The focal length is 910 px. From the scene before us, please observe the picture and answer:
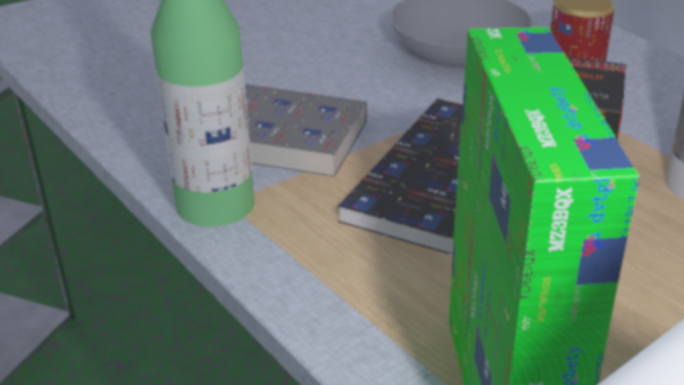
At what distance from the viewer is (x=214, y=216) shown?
88.8 cm

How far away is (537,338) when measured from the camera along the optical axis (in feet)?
1.73

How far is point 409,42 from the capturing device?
45.33 inches

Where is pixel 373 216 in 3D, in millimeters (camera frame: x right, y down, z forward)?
(30, 22, 871)

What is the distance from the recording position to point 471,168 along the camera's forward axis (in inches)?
24.87

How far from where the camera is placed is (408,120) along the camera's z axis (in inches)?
41.93

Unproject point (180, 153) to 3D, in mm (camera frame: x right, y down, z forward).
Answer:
(-147, -35, 856)

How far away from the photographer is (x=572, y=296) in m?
0.51

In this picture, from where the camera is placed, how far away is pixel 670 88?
3.701 feet

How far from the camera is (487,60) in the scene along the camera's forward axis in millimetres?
581

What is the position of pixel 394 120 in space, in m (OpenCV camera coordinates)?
(0.061, -0.084, 1.065)

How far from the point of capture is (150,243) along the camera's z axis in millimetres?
2089
